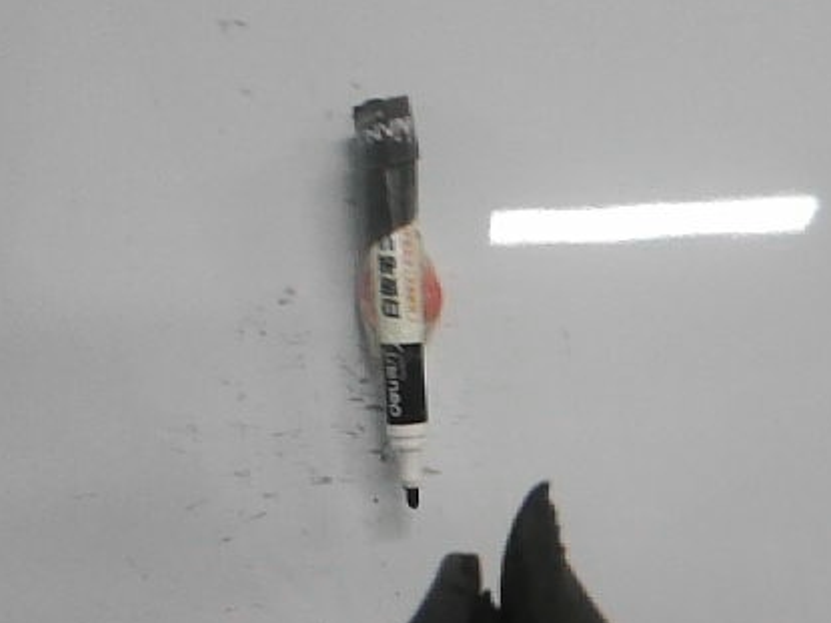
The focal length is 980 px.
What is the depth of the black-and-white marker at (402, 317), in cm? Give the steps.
Real size ≈ 13.4 cm
Edge pixels: (380, 98), (420, 495)
Apparent size = √((420 − 380)² + (495 − 98)²) = 399 px
Depth = focal length × real size / apparent size = 980 × 13.4 / 399 = 32.9 cm
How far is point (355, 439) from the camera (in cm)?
36.0
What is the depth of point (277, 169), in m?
0.346
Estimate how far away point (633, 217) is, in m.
0.358
